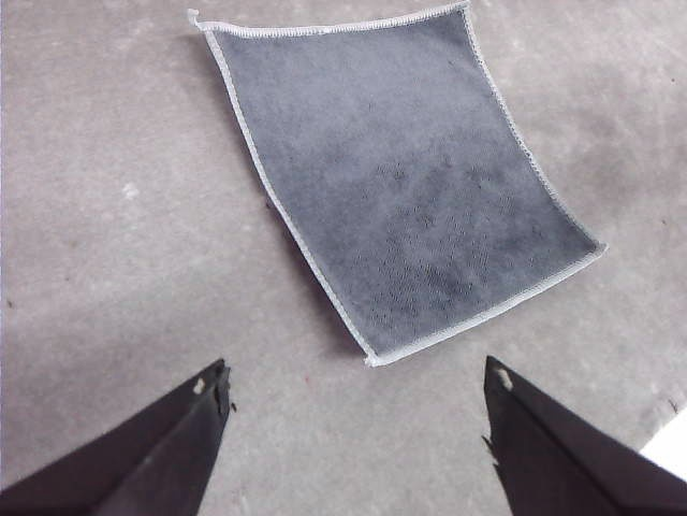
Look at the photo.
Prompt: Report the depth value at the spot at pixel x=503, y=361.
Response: 0.334 metres

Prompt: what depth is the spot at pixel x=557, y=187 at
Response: 0.410 metres

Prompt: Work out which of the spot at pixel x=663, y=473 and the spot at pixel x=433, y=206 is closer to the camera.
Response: the spot at pixel x=663, y=473

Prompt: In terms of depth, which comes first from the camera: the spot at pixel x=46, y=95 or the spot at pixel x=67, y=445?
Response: the spot at pixel x=67, y=445

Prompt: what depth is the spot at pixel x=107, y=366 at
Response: 0.254 metres

